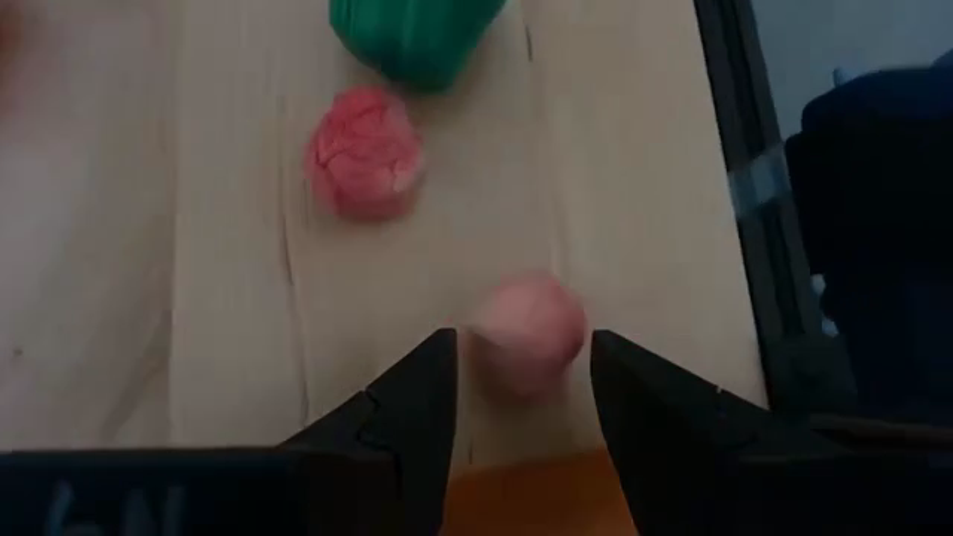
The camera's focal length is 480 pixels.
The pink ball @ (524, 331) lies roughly 0.2 inches from the fingertips.
